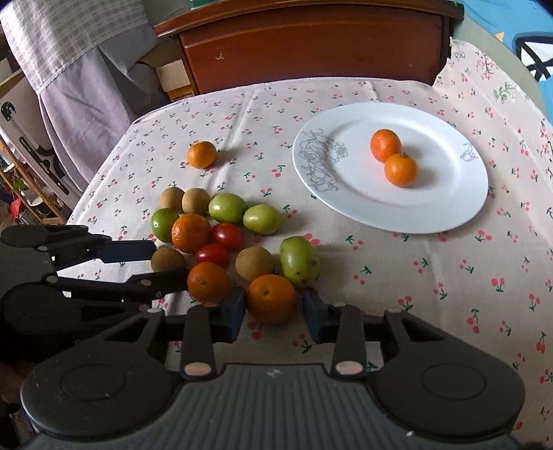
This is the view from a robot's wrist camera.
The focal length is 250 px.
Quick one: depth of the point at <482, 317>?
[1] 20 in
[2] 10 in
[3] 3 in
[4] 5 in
4
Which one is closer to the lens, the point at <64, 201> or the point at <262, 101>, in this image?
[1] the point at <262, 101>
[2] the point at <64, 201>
1
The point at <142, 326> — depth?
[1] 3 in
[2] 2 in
1
